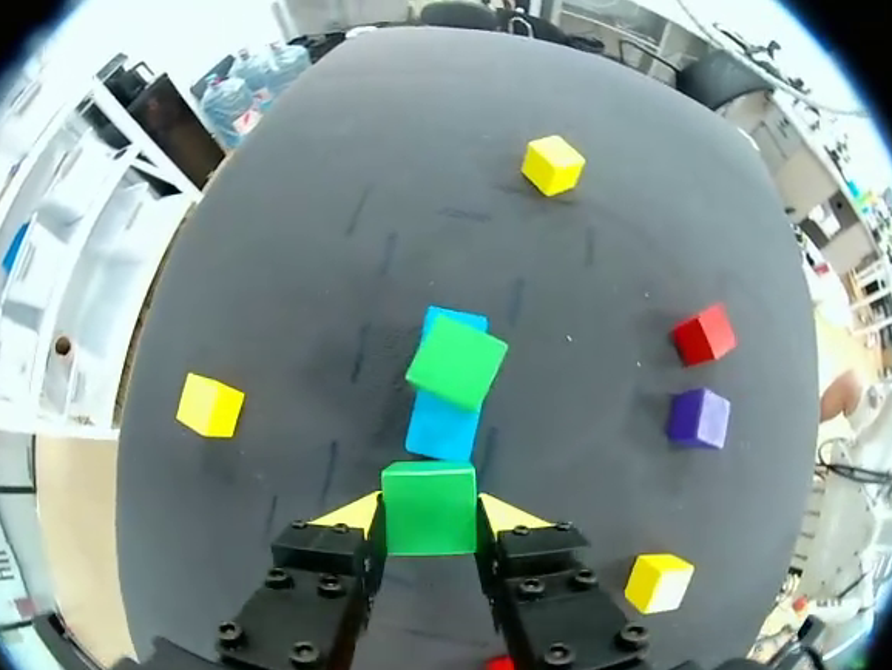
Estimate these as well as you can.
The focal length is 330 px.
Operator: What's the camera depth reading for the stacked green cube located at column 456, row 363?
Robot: The depth is 122 millimetres.
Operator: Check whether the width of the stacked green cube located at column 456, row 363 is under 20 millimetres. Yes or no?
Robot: no
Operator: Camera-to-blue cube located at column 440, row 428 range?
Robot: Around 147 millimetres.
